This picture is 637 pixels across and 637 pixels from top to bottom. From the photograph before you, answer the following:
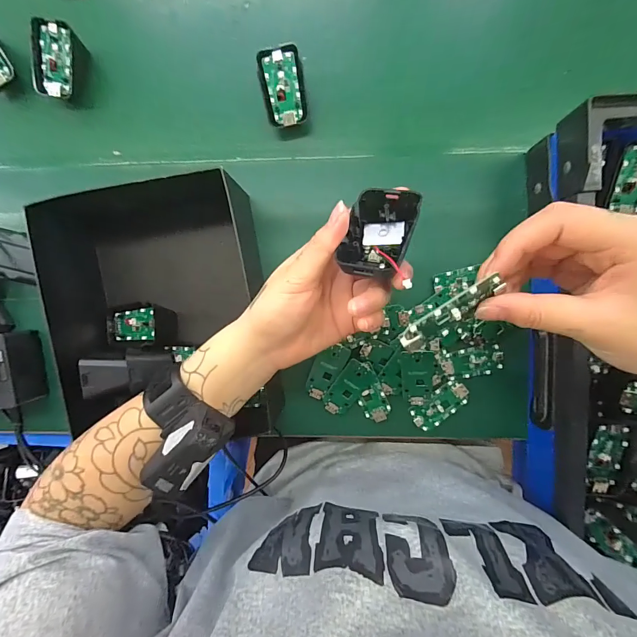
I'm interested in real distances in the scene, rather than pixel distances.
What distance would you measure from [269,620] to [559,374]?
292 millimetres

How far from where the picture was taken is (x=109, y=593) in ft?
0.751

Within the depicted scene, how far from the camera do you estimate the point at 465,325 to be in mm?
368

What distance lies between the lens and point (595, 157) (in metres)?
0.279

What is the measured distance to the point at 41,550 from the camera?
22.8 centimetres

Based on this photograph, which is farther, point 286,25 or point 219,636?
point 286,25

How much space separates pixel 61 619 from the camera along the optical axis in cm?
20.1

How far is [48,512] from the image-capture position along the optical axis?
25.1 cm

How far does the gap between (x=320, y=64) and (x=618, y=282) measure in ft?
1.213

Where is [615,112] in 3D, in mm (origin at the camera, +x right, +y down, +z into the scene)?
(227, -157, 274)

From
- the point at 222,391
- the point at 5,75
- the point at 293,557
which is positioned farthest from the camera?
the point at 5,75

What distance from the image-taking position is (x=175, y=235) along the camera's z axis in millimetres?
404

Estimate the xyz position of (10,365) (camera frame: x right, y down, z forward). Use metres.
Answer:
(-0.320, 0.048, 0.371)

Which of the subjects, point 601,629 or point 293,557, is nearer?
point 601,629

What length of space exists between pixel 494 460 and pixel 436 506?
0.677ft

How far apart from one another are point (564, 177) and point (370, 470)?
1.085ft

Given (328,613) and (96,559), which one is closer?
(328,613)

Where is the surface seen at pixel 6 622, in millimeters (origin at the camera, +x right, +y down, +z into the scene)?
(-173, 169, 199)

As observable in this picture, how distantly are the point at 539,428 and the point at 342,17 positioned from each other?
47.8 cm

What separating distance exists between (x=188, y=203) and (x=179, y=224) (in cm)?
2.5

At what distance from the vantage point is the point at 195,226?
0.409m

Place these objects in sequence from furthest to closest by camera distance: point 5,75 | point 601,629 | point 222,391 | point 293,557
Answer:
point 5,75, point 222,391, point 293,557, point 601,629

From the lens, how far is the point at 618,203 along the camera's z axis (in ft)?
1.087
